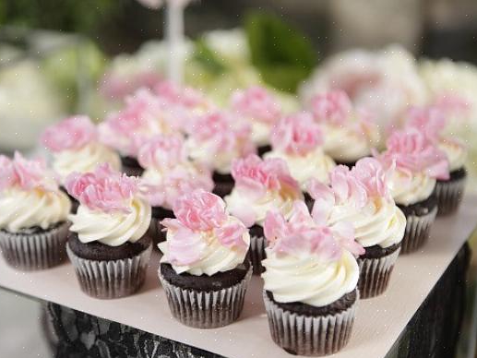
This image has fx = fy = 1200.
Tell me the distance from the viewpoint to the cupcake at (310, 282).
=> 0.602 m or so.
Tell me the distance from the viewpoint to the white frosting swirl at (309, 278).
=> 0.603 m or so.
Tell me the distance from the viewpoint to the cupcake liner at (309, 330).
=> 0.605 m or so.
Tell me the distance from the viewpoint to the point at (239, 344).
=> 0.622 m or so.
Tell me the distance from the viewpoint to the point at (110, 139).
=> 0.788 m or so.
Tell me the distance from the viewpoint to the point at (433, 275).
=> 0.674 m or so.
